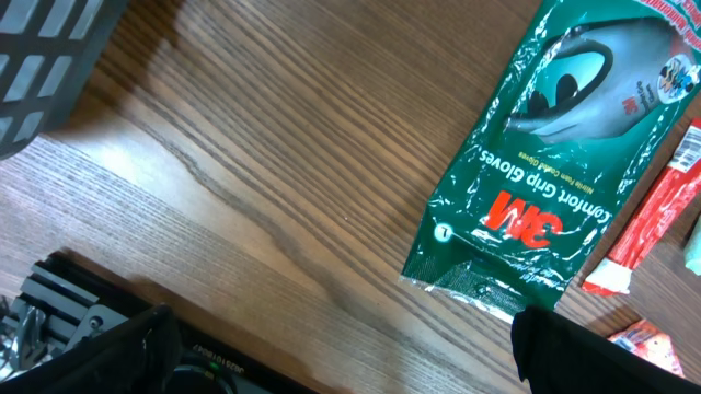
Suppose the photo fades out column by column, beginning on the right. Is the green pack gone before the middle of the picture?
Yes
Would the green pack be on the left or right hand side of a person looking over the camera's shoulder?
Right
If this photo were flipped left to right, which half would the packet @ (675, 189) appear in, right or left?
Left
